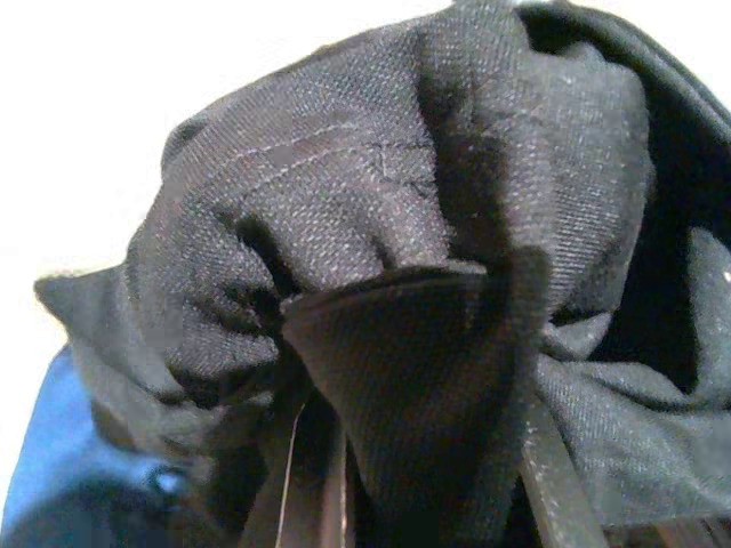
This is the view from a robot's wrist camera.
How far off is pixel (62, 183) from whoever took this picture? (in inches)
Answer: approximately 13.3 in
